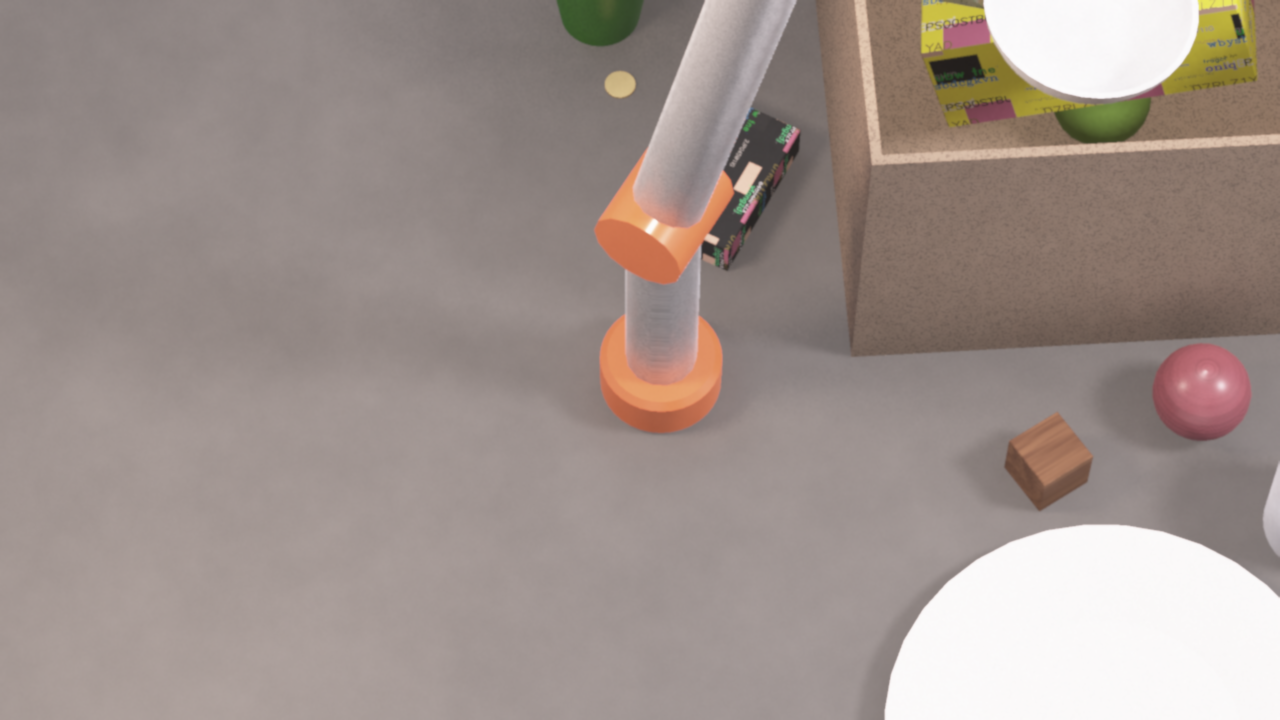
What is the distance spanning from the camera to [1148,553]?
7.656ft

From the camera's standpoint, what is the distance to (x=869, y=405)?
7.854 ft

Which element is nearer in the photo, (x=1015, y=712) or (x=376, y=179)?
(x=1015, y=712)

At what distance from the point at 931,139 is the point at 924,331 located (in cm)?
14.8

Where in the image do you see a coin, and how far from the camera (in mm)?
(620, 84), 2495 mm

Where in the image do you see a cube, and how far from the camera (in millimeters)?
(1048, 461), 2338 millimeters

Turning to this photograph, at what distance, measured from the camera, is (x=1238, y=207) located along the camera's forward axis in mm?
2282

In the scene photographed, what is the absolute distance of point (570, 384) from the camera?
2.399 metres

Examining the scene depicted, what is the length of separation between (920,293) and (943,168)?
0.139m

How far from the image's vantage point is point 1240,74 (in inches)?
93.66

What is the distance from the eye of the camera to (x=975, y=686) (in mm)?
2303

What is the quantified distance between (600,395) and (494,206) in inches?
5.64

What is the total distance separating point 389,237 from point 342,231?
0.029 metres

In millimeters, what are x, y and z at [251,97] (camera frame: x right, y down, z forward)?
(-237, -160, 2492)

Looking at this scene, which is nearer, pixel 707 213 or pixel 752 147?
pixel 707 213

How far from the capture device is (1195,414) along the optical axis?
2.343 meters

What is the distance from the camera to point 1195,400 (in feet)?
7.677

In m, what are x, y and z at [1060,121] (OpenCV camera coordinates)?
(0.252, -0.143, 2.450)
